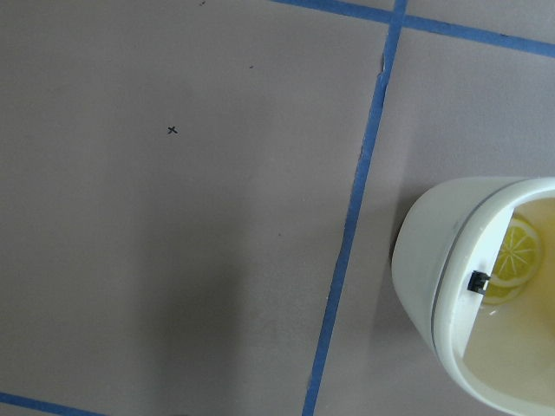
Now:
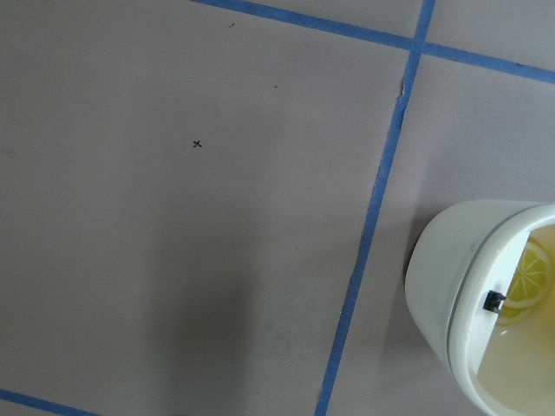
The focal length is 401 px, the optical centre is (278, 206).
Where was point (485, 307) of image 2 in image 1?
[469, 288]
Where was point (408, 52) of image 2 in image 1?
[387, 26]
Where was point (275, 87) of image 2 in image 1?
[250, 67]
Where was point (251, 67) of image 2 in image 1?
[225, 47]
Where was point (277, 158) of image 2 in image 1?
[255, 142]
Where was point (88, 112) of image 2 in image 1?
[56, 101]
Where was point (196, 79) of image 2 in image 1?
[168, 62]
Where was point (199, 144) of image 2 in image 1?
[174, 130]
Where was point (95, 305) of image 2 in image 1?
[76, 301]
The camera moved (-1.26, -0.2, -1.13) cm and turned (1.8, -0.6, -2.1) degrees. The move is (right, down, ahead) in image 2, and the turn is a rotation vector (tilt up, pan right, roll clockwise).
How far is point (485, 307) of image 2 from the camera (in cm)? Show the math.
In image 1: (469, 288)
Lens distortion: small
With the camera's turn undone = (469, 288) rotated by (-1.8, 0.6, 2.1) degrees = (472, 309)
Disparity in x = 472 - 485 = -13 px
Pixels from centre = 472 - 278 = 194 px
Depth = (focal length · move right - pixels from centre · move ahead) / disparity = (401 · (-1.26) - 194 · (-1.13)) / (-13) = (-505.26 - (-219.22)) / (-13) = -286.04 / (-13) = 22.0 cm
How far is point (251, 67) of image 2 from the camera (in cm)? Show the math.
In image 1: (225, 47)
Lens distortion: small
With the camera's turn undone = (225, 47) rotated by (-1.8, 0.6, 2.1) degrees = (235, 60)
Disparity in x = 235 - 251 = -16 px
Pixels from centre = 235 - 278 = -43 px
Depth = (focal length · move right - pixels from centre · move ahead) / disparity = (401 · (-1.26) - (-43) · (-1.13)) / (-16) = (-505.26 - 48.59) / (-16) = -553.85 / (-16) = 34.6 cm
